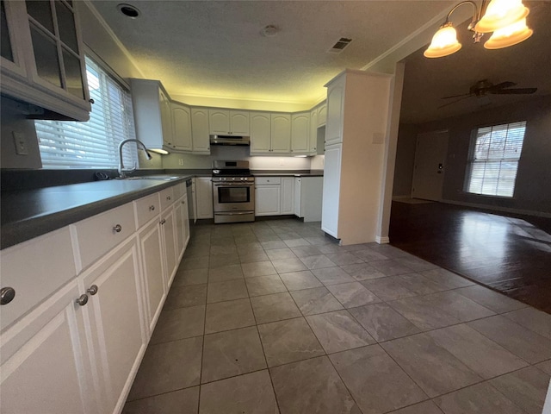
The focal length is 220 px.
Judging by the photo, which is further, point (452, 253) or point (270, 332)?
point (452, 253)

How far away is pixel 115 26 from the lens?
2271 mm

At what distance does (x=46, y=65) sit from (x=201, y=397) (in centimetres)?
166

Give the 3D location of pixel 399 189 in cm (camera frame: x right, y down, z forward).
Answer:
(420, -60, 751)

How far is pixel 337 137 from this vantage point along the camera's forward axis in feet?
9.15

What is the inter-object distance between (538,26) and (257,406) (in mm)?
4136

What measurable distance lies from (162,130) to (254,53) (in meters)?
1.63

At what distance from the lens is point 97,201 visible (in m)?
0.74

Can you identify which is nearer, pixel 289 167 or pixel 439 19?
pixel 439 19

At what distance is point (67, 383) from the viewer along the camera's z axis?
58cm

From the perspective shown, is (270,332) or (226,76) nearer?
(270,332)

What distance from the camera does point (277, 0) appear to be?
1925 mm

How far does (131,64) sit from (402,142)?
7.45 metres

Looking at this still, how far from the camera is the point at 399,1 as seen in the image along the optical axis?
192cm

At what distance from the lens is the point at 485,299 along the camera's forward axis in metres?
1.74

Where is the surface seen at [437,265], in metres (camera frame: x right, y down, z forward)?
(1.71, 0.61, 2.34)

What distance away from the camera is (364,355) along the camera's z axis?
123 cm

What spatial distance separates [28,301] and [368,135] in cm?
306

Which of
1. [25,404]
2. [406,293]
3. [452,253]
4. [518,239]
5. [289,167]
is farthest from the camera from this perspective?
[289,167]

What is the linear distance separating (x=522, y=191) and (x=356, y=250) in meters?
4.91

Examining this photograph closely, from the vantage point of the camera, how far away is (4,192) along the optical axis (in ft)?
3.27

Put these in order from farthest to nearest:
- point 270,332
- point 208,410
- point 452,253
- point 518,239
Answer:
point 518,239 → point 452,253 → point 270,332 → point 208,410

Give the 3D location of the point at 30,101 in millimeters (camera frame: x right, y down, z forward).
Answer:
(-1004, -432, 911)
